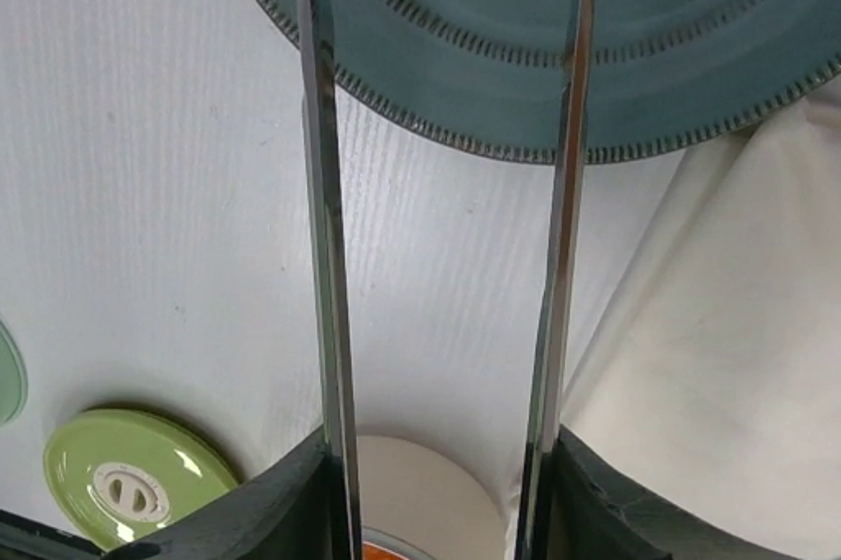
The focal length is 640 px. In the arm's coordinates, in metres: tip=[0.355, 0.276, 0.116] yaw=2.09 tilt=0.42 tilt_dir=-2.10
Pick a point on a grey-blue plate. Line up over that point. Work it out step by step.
Grey-blue plate: pixel (710, 43)
Going straight down, the gripper lands at: (504, 260)
Gap right in the picture ≈ 0.056 m
Gap up in the picture ≈ 0.076 m
Picture right, in the arm's axes = (cos(yaw), sin(yaw)) = (cos(2.09), sin(2.09)) = (-0.496, 0.868)
Picture up, in the arm's axes = (-sin(yaw), cos(yaw)) = (-0.868, -0.496)
Move = gap right * picture right + gap up * picture up = 0.056 * (-0.496, 0.868) + 0.076 * (-0.868, -0.496) = (-0.094, 0.011) m
Goal = tip + move = (0.355, 0.276) + (-0.094, 0.011) = (0.261, 0.287) m
Length of the move = sqrt((-0.094)^2 + 0.011^2) = 0.095 m
Lined up before the move (within 0.02 m)? 0.095 >= 0.02, so no
